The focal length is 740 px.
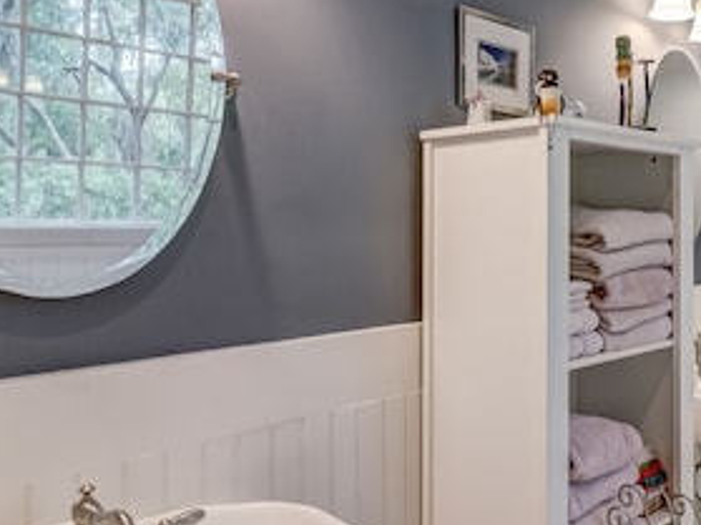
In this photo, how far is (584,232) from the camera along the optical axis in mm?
1511

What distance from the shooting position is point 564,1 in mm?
1850

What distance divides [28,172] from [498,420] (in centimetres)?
89

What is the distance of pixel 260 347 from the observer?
1334 mm

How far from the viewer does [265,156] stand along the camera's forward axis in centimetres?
133

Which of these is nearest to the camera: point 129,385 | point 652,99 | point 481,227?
point 129,385

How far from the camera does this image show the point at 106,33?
3.83ft

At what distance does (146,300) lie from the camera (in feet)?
3.99

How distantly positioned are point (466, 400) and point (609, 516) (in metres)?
0.40

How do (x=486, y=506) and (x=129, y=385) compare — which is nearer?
(x=129, y=385)

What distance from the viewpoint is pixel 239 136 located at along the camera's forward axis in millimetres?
1295

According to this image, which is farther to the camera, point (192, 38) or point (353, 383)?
point (353, 383)

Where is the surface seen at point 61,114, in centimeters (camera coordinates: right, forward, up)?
(-39, 112, 21)

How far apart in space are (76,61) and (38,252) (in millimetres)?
278

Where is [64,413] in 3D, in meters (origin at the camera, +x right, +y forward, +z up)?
(-0.39, 1.14, -0.21)

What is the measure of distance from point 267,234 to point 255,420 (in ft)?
1.05

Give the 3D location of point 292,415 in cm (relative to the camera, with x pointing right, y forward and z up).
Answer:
(-9, 138, -27)

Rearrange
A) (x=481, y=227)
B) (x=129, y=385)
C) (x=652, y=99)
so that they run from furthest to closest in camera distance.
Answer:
(x=652, y=99) > (x=481, y=227) > (x=129, y=385)

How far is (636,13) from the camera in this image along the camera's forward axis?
2088 mm

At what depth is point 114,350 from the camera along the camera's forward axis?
119cm

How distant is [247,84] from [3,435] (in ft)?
2.09

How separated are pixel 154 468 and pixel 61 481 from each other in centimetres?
13
